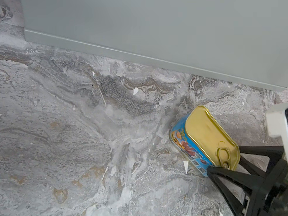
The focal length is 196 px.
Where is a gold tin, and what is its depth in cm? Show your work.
Pixel: (205, 134)
Edges: (189, 159), (224, 130)
Size in pixels = sqrt((224 - 189)**2 + (159 - 130)**2) = 45 px
True size ~ 6.6 cm
Depth = focal length * true size / size in pixels = 196 * 6.6 / 45 = 28.7 cm
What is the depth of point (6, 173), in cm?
19.6
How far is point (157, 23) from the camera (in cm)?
23.7
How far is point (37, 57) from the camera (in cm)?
24.1
